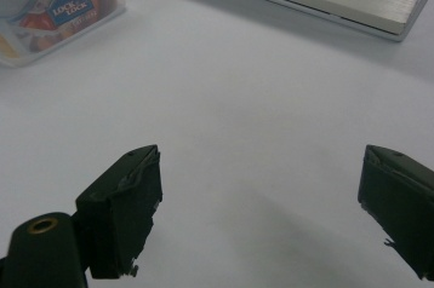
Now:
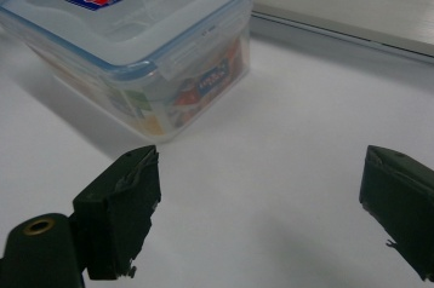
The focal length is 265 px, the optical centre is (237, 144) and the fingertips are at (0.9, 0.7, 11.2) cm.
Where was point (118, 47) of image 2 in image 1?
out of view
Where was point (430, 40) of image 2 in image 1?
[385, 15]
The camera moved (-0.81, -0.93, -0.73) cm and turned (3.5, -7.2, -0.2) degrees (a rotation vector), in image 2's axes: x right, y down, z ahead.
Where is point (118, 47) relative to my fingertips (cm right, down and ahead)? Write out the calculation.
Match in image 1: out of view, so can't triangulate
Depth by eye ≈ 14.8 cm
Right of the camera = (x - centre x) × depth / focal length = (118 - 237) × 14.8 / 265 = -6.6 cm
Down from the camera = (y - centre y) × depth / focal length = (47 - 144) × 14.8 / 265 = -5.4 cm
From the fingertips = (right, down, depth) - fingertips = (-6.6, -5.4, 14.8) - (0.9, 0.7, 11.2) = (-7.5, -6.1, 3.6) cm
Would closing now pinch that exact spot? no
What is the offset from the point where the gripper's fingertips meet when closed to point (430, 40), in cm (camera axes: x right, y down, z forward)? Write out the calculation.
Match in image 1: (385, 15)
Lens distortion: small
Corrected for the turn = (385, 15) rotated by (-3.5, 7.2, 0.2) degrees = (428, 25)
Disparity in y = 25 - 40 = -15 px
Pixels from centre = 25 - 144 = -119 px
Depth = (focal length × move down - pixels from centre × move ahead) / disparity = (265 × (-0.93) - (-119) × (-0.73)) / (-15) = (-246.45 - 86.87) / (-15) = -333.32 / (-15) = 22.2 cm
Right of the camera ≈ 16.5 cm
Down from the camera ≈ -8.9 cm
From the fingertips = (right, down, depth) - fingertips = (16.5, -8.9, 22.2) - (0.9, 0.7, 11.2) = (15.6, -9.6, 11.0) cm
Would closing now pinch that exact spot? no
